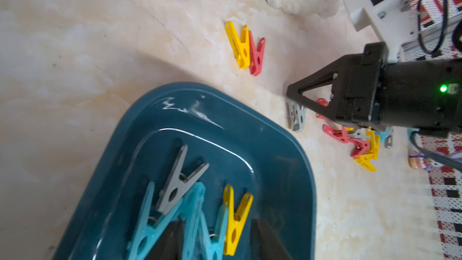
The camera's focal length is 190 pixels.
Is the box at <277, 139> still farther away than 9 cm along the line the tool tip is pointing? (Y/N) N
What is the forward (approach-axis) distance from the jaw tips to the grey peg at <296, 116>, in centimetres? around 17.0 cm
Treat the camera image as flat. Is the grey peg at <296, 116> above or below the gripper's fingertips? above
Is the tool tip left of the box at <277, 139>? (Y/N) Y
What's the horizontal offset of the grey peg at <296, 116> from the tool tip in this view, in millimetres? 111 mm to the right
